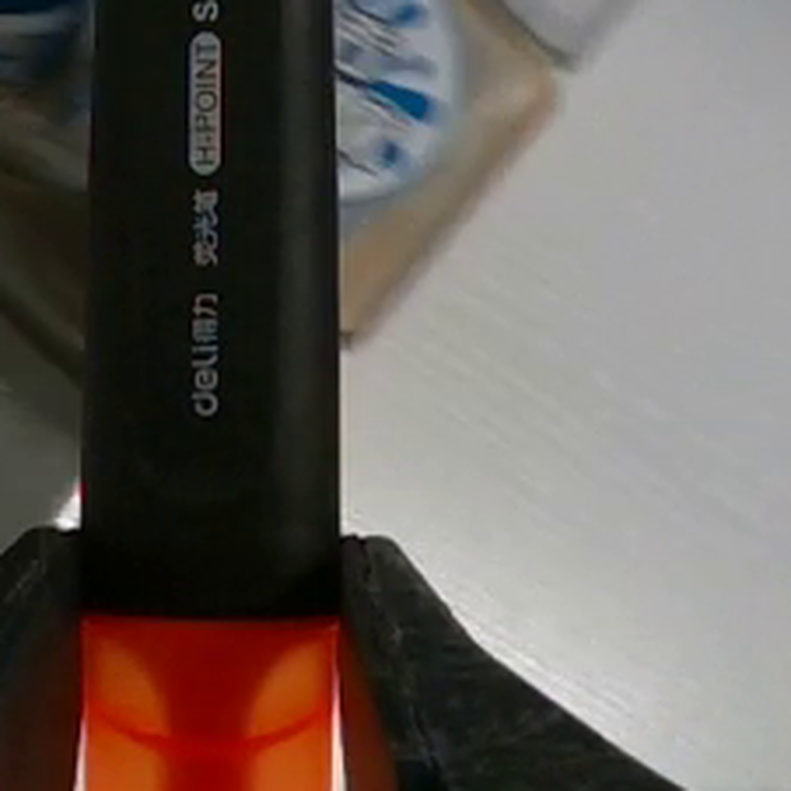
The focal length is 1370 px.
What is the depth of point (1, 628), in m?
0.11
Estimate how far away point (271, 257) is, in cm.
12.8
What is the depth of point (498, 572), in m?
0.32
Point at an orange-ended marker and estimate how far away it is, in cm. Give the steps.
Location: (211, 323)
Opposite edges: (89, 411), (337, 411)
Size in the image = 337 - 89 = 248 px
Physical size ≈ 2.3 cm
Distance = focal length · physical size / size in the image = 1370 · 2.3 / 248 = 12.7 cm
